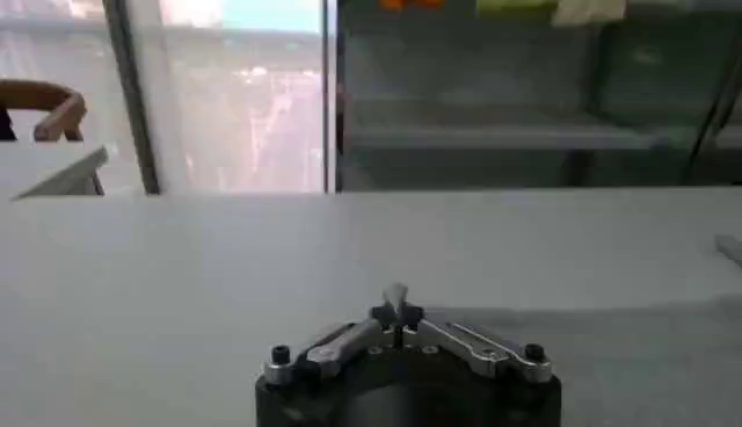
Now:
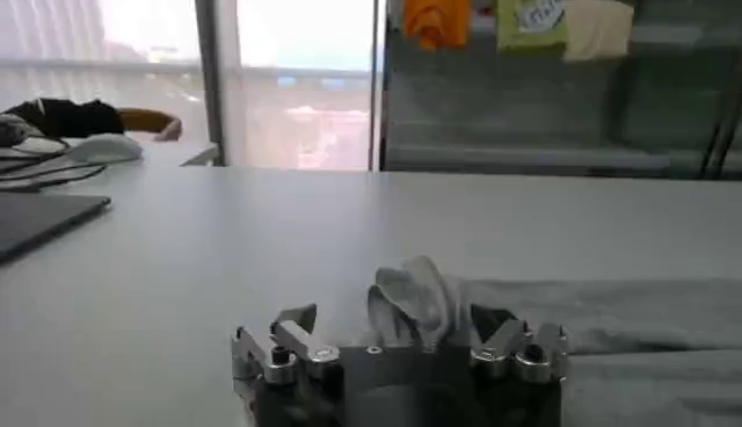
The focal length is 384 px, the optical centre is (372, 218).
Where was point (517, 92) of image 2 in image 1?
[491, 58]
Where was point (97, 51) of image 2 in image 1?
out of view
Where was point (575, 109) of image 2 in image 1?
[553, 78]
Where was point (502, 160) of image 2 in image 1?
[480, 143]
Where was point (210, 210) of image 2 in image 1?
[18, 325]
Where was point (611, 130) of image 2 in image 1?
[590, 101]
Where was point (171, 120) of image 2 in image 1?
[68, 95]
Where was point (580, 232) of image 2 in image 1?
[667, 326]
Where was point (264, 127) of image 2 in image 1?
[197, 100]
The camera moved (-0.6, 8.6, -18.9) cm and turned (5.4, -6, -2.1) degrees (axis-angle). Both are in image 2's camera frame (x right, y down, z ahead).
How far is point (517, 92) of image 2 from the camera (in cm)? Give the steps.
Same point in image 1: (491, 58)
Lens distortion: small
Without the rotation = (491, 58) rotated by (-5.4, 6, 2.1) degrees = (537, 99)
Shift in x = 537 - 517 = 20 px
Pixels from centre = 537 - 372 = 165 px
Depth = (focal length · move right - pixels from centre · move ahead) / shift = (384 · (-0.6) - 165 · (-18.9)) / 20 = (-230.4 - (-3118.5)) / 20 = 2888.1 / 20 = 144.4 cm
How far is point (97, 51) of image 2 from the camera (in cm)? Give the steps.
Same point in image 1: out of view, so can't triangulate
Estimated depth ≈ 160.5 cm
